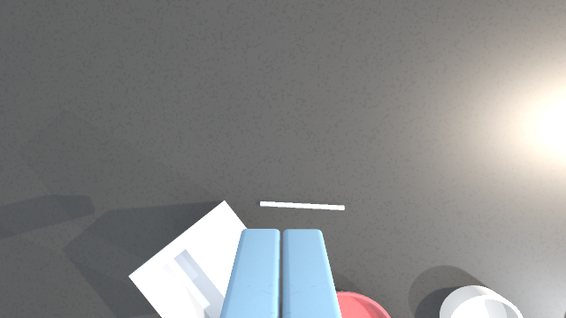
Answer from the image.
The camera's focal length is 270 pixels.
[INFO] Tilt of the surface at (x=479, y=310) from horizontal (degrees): 0
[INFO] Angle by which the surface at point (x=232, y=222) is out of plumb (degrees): 0
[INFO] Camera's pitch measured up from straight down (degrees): 6
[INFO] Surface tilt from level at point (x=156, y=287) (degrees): 0
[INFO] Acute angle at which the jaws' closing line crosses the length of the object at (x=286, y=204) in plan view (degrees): 1
